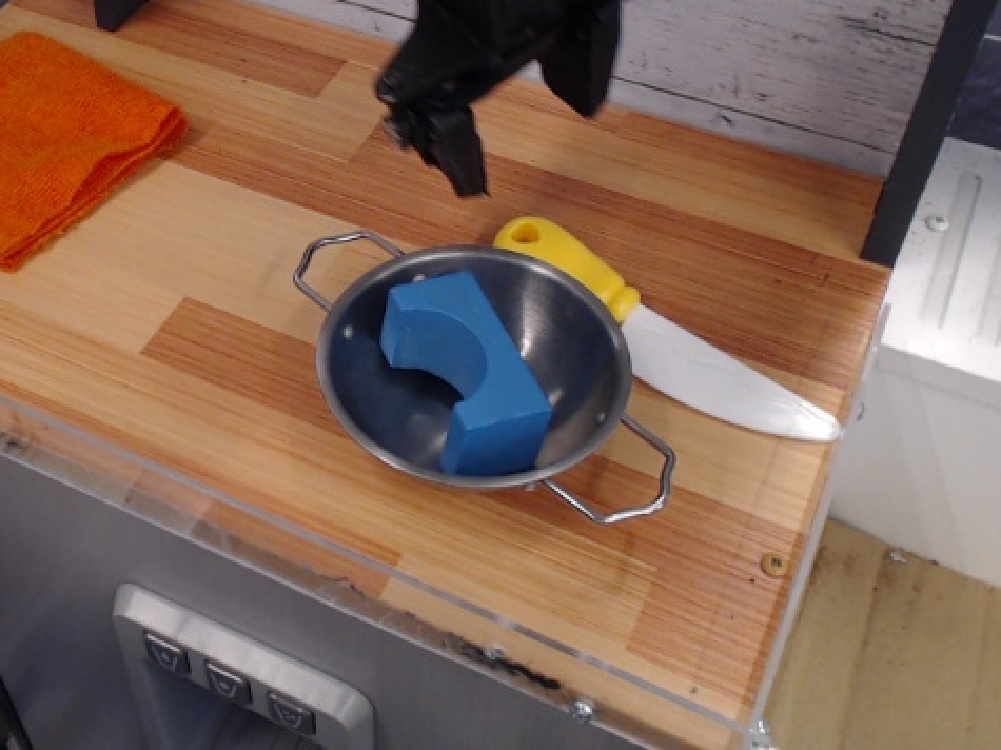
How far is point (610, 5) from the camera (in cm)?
43.3
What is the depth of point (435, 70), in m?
0.409
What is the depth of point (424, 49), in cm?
41.5
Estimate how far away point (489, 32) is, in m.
0.407
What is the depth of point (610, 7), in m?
0.433
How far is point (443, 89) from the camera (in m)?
0.419
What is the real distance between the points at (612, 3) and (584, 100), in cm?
4.5
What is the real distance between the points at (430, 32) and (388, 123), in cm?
3.3
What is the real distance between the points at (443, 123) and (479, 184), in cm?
4.3
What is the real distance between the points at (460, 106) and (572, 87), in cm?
7.1
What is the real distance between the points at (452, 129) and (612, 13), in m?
0.070
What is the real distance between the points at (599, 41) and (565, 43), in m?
0.022
